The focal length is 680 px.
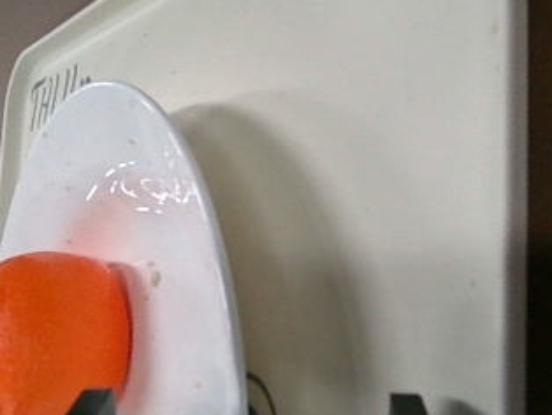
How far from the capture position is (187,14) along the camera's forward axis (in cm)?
27.4

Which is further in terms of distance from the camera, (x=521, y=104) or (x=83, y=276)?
(x=83, y=276)

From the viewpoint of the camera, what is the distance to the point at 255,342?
0.220 m

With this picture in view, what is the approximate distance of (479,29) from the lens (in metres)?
0.156

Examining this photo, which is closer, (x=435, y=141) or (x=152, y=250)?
(x=435, y=141)

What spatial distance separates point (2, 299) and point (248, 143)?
10.2 cm

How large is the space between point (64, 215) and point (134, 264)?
5.1 cm

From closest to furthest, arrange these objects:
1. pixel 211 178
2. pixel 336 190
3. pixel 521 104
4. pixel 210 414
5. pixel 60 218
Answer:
pixel 521 104
pixel 336 190
pixel 210 414
pixel 211 178
pixel 60 218

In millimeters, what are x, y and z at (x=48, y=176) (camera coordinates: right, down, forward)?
(-96, -13, 290)

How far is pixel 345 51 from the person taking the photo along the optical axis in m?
0.194

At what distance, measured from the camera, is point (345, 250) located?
188 mm

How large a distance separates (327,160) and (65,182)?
133mm

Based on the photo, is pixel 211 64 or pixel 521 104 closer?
pixel 521 104

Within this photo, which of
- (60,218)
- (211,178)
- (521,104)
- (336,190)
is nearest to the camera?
(521,104)

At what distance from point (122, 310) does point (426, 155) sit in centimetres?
14.0

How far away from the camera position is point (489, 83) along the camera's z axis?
0.153 meters

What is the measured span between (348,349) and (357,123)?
0.202 ft

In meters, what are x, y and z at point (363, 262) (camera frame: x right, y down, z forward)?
(0.023, 0.015, 0.183)

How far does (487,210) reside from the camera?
0.151 metres

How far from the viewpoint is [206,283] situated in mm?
221

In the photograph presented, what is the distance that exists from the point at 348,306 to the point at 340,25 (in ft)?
0.265

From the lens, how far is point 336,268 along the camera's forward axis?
0.191m

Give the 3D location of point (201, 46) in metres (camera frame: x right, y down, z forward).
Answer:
(-0.029, -0.062, 0.262)
